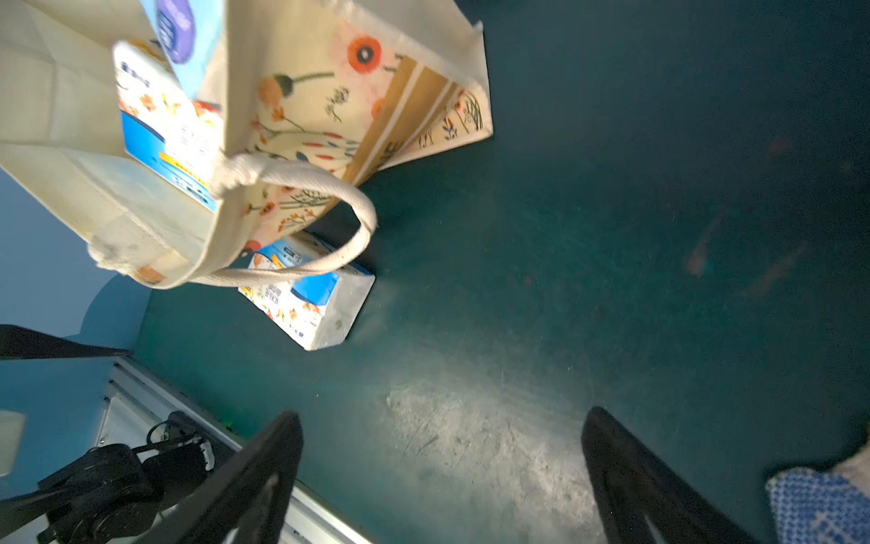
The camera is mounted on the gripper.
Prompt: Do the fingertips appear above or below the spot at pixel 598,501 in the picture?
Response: above

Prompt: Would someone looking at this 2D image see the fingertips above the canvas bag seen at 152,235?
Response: no

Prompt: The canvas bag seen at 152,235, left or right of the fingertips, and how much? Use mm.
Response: 216 to the left

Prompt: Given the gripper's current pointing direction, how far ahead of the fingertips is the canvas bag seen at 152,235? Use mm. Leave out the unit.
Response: 151

